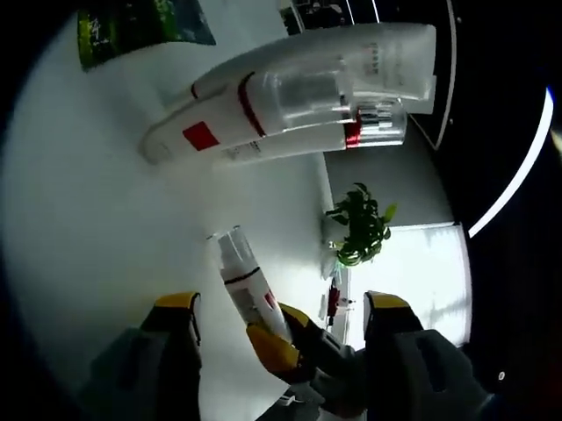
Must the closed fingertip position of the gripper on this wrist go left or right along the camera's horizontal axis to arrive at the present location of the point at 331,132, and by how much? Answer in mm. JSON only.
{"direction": "right", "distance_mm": 36}

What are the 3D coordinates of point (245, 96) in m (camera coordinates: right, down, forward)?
(-0.015, -0.045, 0.062)

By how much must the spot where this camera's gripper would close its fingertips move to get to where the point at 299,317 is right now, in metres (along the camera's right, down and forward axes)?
(0.018, 0.056, 0.037)

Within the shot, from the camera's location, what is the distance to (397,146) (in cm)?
268.0

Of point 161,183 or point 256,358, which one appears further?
point 256,358

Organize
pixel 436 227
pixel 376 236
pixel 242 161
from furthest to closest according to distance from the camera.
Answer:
1. pixel 436 227
2. pixel 376 236
3. pixel 242 161

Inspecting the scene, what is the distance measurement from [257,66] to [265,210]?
20.7 cm

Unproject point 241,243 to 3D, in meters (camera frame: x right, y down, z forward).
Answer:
(-0.034, 0.027, 0.146)

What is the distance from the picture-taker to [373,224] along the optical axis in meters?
0.764

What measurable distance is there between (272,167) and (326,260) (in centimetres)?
64.2

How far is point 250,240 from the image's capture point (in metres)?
0.221

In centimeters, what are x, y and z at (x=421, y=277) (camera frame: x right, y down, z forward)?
(171.1, 83.2, 171.8)

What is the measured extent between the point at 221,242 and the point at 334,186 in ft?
8.765

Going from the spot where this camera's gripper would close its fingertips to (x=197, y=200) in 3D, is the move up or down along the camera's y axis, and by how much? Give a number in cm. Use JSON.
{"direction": "up", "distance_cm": 5.9}

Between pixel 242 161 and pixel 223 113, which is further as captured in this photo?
pixel 242 161

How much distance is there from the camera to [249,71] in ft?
0.256

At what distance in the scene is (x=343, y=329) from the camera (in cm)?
172.3

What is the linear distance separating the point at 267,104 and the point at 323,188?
0.906 m

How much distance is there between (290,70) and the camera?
6.3 cm

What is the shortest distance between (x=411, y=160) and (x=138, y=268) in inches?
133.69

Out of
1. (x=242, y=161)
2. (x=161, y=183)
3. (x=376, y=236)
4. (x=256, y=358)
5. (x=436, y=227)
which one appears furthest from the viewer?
(x=436, y=227)

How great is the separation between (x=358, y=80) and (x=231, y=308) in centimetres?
22.2

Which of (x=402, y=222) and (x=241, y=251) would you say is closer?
(x=241, y=251)

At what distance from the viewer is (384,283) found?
1876mm

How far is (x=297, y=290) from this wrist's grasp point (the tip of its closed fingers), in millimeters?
306

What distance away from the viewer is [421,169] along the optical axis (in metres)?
2.348

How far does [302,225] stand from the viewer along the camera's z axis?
18.57 inches
